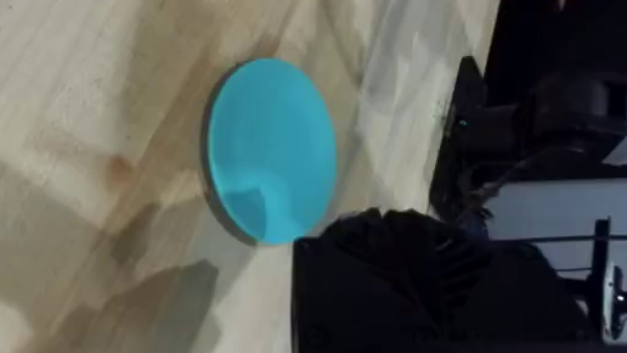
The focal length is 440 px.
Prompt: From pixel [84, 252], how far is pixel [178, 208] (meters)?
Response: 0.052 meters.

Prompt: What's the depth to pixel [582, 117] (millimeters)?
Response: 407 millimeters.

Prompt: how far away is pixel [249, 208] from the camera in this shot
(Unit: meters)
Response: 0.255 meters.

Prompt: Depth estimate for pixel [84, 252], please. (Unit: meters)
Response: 0.185 meters.

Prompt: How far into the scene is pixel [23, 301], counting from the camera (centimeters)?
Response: 16.6 centimeters.

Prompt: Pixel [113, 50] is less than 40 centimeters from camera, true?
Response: Yep.

